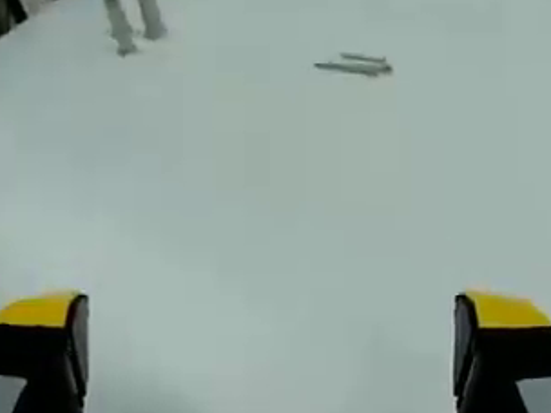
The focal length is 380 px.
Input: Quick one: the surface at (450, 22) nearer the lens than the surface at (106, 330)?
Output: No
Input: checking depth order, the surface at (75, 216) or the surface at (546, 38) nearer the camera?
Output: The surface at (75, 216)
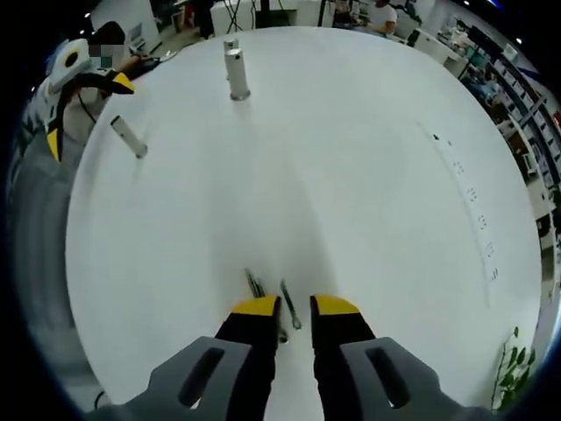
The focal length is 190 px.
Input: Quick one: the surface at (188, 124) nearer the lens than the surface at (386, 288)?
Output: No
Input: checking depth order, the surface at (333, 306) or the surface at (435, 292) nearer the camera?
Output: The surface at (333, 306)
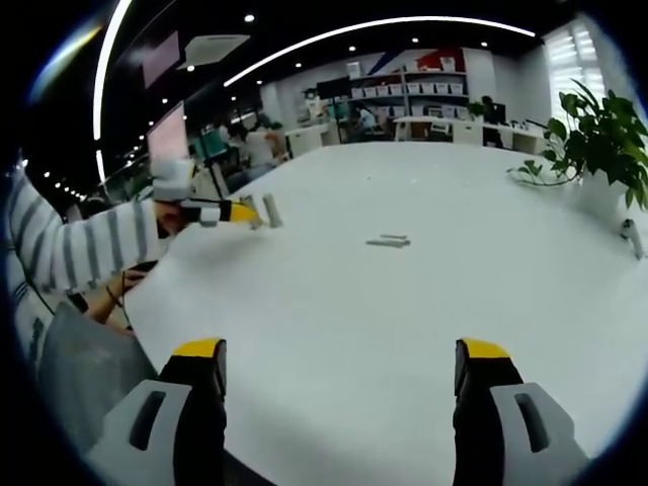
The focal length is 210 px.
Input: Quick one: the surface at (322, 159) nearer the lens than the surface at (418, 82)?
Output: Yes
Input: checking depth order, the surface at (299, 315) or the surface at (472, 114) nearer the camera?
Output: The surface at (299, 315)
